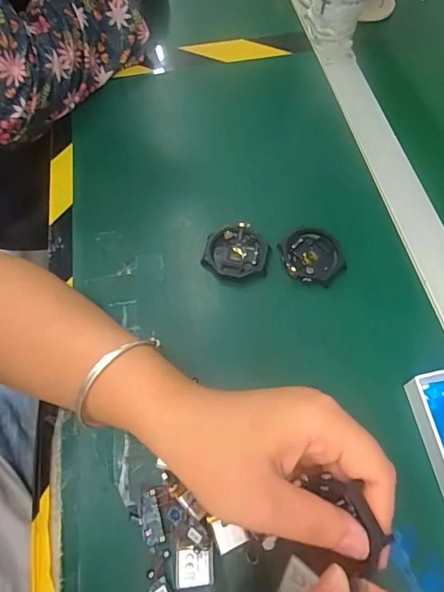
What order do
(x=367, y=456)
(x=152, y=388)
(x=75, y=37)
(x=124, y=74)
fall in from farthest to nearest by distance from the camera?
(x=124, y=74) → (x=75, y=37) → (x=152, y=388) → (x=367, y=456)

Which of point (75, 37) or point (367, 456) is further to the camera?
point (75, 37)

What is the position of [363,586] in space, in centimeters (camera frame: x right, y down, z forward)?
(6.0, 12.0, 19.0)

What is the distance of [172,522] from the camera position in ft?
0.907

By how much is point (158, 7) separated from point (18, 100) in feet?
1.102

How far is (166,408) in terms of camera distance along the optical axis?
0.225m

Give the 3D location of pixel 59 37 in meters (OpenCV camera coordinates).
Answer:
(-0.158, -0.256, 0.395)

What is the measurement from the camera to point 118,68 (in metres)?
0.457

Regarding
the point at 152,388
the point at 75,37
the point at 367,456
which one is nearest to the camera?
the point at 367,456

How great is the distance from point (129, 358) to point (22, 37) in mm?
321

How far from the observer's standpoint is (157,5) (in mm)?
582

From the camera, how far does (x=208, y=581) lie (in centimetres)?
26.4

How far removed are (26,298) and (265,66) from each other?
380 mm

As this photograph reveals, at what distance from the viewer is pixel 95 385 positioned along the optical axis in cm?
24.5

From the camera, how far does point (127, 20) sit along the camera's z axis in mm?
438

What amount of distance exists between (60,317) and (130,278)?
9.4cm

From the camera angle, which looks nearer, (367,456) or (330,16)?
(367,456)

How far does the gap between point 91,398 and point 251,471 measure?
10.1 cm

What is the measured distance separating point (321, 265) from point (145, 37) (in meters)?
0.333

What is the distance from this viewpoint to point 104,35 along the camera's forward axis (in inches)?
17.14

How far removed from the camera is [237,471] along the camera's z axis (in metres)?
0.202

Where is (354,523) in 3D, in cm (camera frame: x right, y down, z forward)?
(6.1, 10.2, 20.5)
